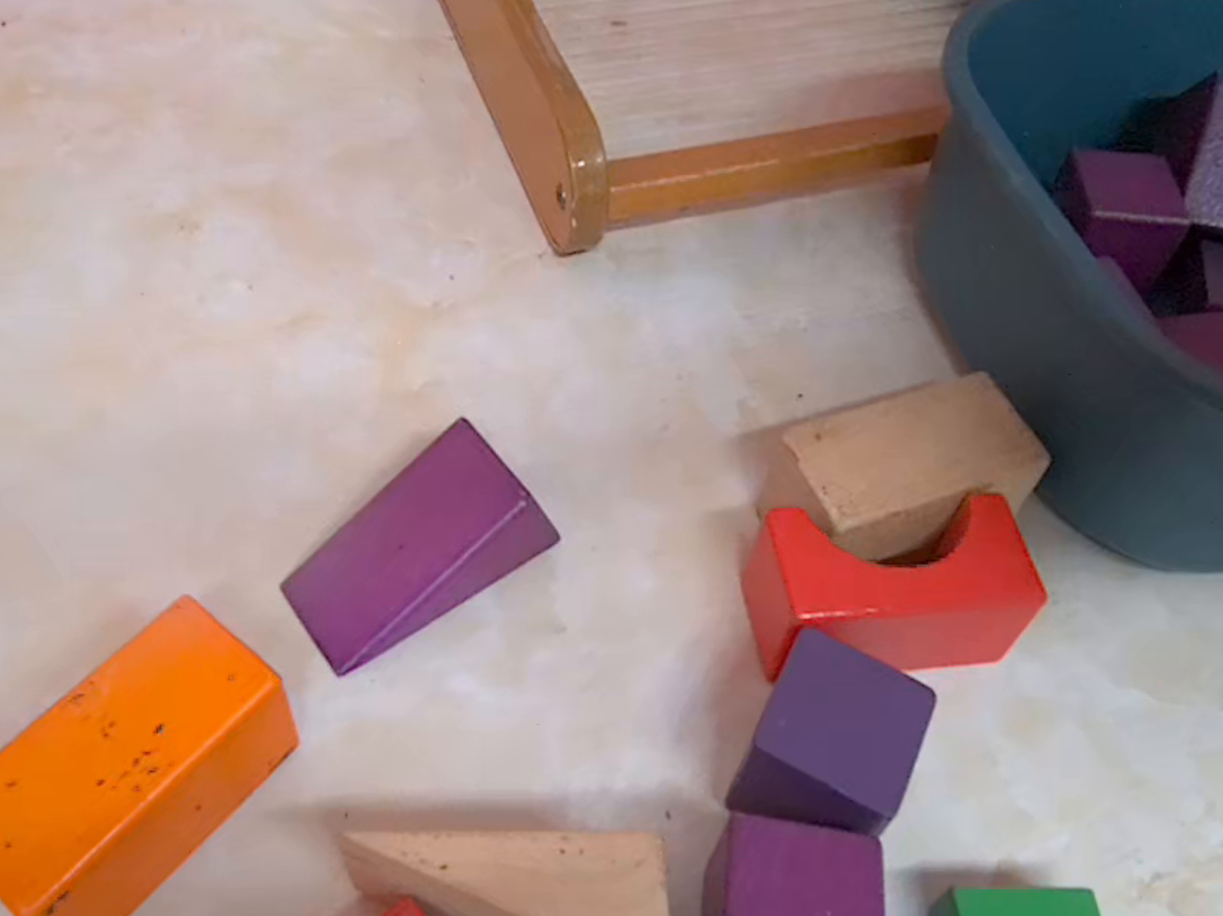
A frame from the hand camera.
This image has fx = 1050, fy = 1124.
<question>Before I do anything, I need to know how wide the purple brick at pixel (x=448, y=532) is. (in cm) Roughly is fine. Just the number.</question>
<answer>3</answer>
